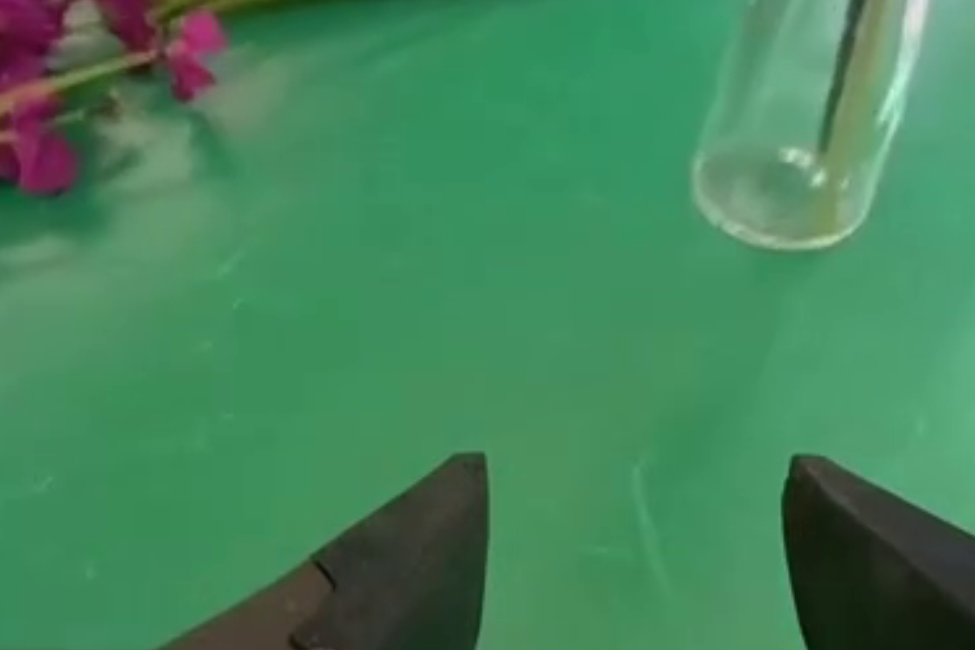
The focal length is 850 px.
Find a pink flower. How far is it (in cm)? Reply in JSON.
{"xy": [197, 43], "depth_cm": 30.3}
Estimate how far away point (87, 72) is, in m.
0.307
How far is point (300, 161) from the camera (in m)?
0.302
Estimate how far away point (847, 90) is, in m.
0.248
